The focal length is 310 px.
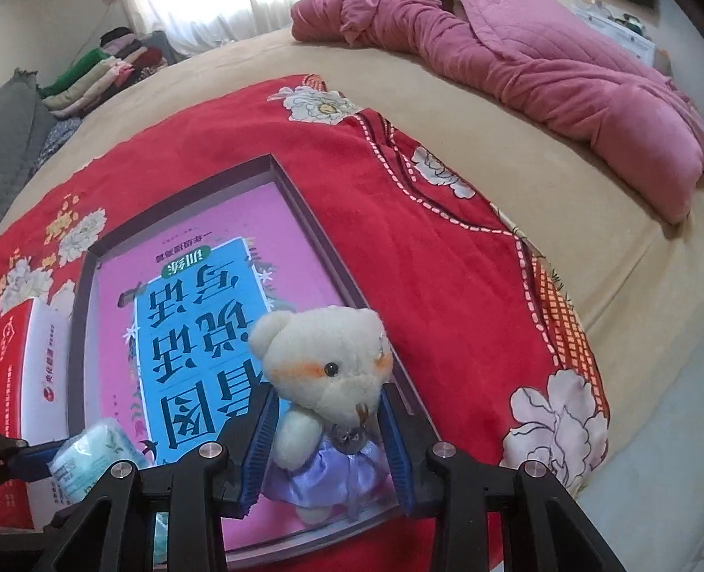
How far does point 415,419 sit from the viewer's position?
0.094m

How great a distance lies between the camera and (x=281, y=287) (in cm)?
21.8

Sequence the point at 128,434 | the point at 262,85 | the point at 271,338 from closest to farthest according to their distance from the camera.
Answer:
the point at 271,338
the point at 128,434
the point at 262,85

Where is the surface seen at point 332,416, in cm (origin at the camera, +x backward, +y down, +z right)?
(-10.5, 4.7, -0.7)

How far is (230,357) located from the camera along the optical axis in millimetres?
188

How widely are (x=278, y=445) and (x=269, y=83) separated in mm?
599

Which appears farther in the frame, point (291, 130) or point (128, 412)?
point (291, 130)

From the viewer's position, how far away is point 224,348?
19.2 cm

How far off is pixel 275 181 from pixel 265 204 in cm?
3.0

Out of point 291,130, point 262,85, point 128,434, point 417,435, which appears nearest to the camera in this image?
point 417,435

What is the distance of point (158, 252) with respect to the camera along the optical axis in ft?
0.828

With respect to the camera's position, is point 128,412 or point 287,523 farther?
point 128,412

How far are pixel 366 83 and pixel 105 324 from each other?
54.9 centimetres

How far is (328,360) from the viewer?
0.110 m

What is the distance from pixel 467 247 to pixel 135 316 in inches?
10.90

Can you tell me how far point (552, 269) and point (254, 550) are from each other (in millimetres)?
255

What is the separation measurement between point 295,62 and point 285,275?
28.25 inches

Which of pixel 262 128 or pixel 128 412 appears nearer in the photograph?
pixel 128 412

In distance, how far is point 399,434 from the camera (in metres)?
0.087

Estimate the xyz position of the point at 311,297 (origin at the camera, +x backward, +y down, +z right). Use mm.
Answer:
(-210, 8, -27)

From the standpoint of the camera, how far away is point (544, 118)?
34.2 cm

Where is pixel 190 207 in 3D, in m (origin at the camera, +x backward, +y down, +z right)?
(-0.272, -0.082, -0.159)

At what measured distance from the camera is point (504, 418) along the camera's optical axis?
148 mm
